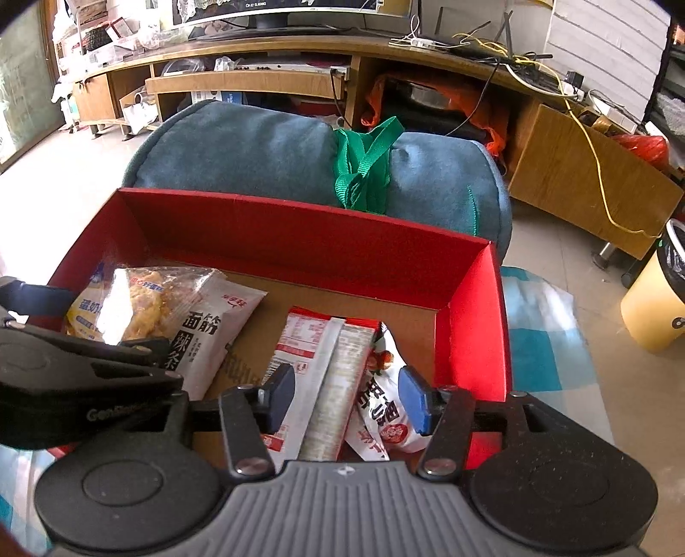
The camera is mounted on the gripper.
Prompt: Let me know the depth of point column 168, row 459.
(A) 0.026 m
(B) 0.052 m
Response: (B)

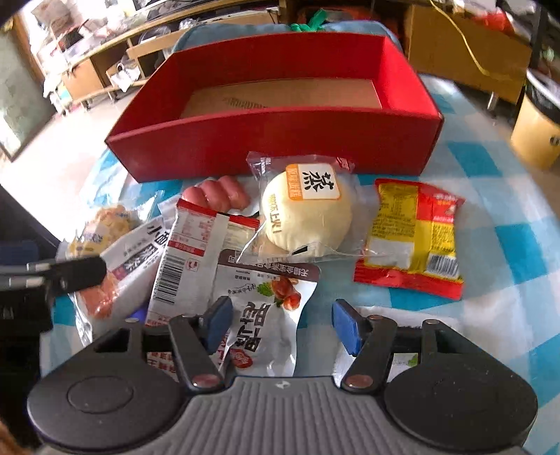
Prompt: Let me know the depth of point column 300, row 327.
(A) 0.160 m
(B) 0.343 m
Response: (A)

